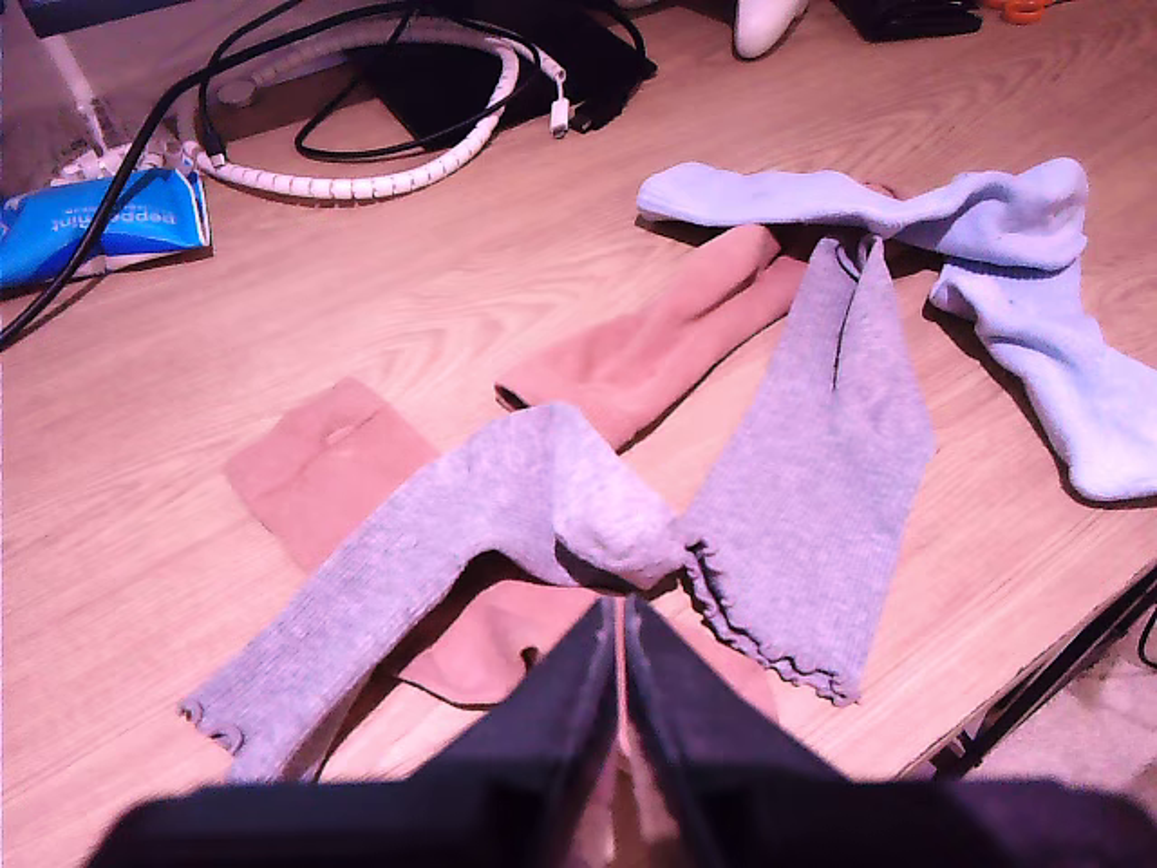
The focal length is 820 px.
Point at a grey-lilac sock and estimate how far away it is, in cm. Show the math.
Location: (792, 525)
Edge pixels: (736, 433), (916, 488)
Apparent size = sqrt((916 - 736)^2 + (488 - 433)^2) = 188 px
Physical size: about 7.7 cm
Depth = focal length * physical size / apparent size = 820 * 7.7 / 188 = 33.6 cm
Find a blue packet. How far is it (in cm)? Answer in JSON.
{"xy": [163, 216], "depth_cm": 46.0}
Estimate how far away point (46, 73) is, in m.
0.52
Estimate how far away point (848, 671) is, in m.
0.29
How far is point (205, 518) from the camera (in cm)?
35.0
